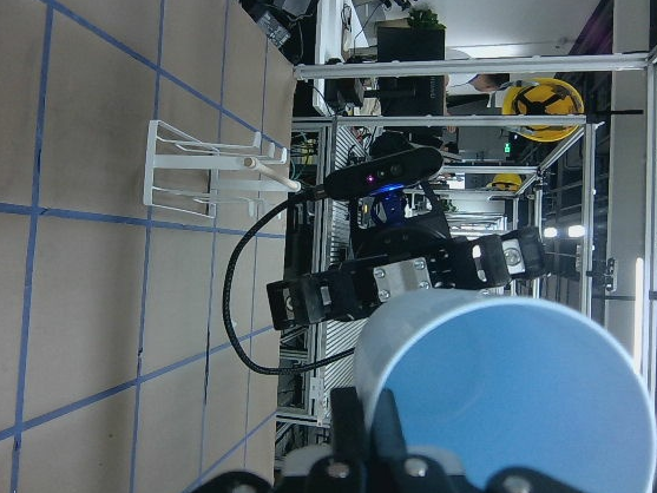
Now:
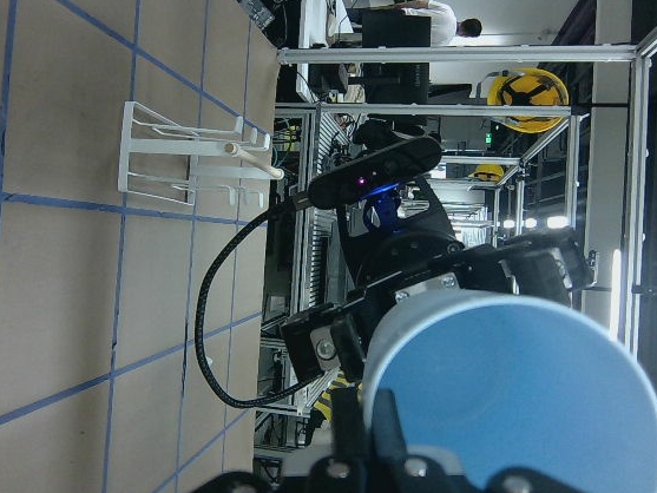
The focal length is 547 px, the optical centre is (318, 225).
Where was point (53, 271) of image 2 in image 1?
[84, 281]
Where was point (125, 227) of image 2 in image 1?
[150, 239]
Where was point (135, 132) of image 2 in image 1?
[159, 149]
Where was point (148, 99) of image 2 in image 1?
[170, 117]
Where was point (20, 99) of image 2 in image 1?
[54, 120]
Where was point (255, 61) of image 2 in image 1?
[272, 78]
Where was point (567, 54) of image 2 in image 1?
[580, 64]
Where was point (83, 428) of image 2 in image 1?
[111, 432]
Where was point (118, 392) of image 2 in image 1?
[144, 397]
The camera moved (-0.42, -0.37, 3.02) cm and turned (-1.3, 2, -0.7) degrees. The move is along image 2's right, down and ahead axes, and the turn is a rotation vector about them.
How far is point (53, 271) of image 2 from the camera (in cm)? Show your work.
In image 1: (84, 281)
Lens distortion: small
Corrected for the turn = (84, 281) rotated by (1.3, -2, 0.7) degrees = (61, 266)
Shift in x = 61 - 53 = 8 px, too small to triangulate
Estimated depth ≈ 65.7 cm
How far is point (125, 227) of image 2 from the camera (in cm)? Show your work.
In image 1: (150, 239)
Lens distortion: small
Corrected for the turn = (150, 239) rotated by (1.3, -2, 0.7) degrees = (129, 224)
Shift in x = 129 - 125 = 4 px, too small to triangulate
Estimated depth ≈ 80.6 cm
